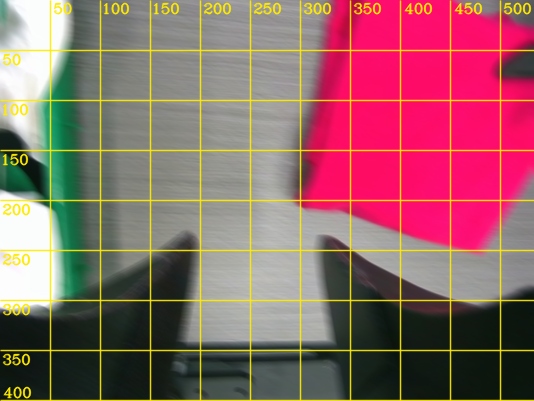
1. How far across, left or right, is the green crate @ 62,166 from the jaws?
left 5.8 inches
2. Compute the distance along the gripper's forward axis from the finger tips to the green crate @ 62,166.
3.6 inches
